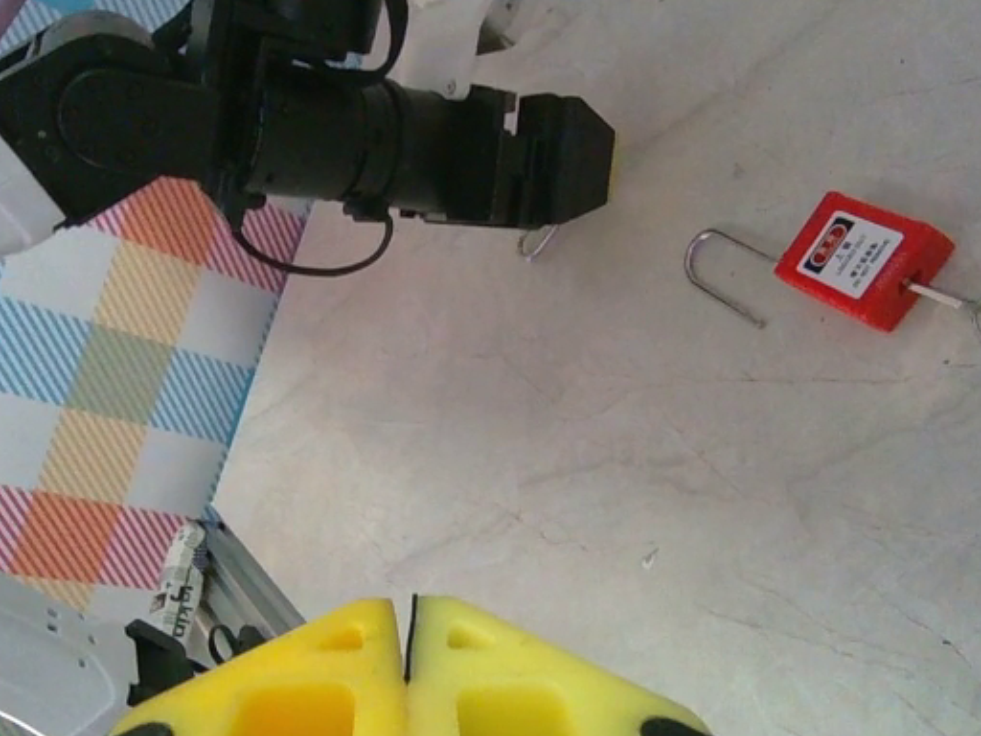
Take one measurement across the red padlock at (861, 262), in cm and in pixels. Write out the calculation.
Physical span ≈ 3.9 cm
Edge pixels: (839, 308), (888, 211)
Span in the image = √((888 - 839)² + (308 - 211)²) = 109 px
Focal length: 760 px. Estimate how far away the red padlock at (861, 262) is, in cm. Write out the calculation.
Depth = focal length · physical span / span in the image = 760 · 3.9 / 109 = 27.2 cm
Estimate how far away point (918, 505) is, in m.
0.259
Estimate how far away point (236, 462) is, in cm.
75.7
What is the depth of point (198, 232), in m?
0.772
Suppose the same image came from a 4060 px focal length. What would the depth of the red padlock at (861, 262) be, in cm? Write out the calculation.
Depth = focal length · physical span / span in the image = 4060 · 3.9 / 109 = 145.3 cm
